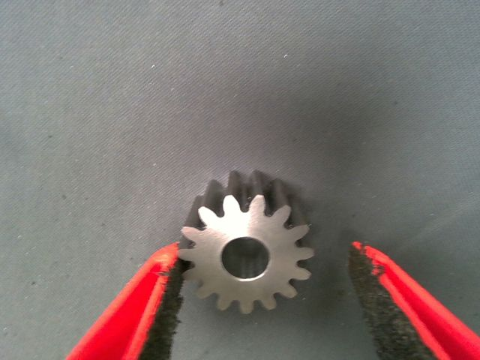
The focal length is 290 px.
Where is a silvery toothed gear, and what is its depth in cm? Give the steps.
Pixel: (244, 253)
Edges: (208, 187), (275, 302)
Span in pixels = √((275 − 208)² + (302 − 187)²) = 133 px
Actual span ≈ 4.4 cm
Distance = focal length × actual span / span in pixels = 290 × 4.4 / 133 = 9.6 cm
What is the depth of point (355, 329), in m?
0.123
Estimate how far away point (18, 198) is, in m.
0.109
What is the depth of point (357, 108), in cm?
9.7
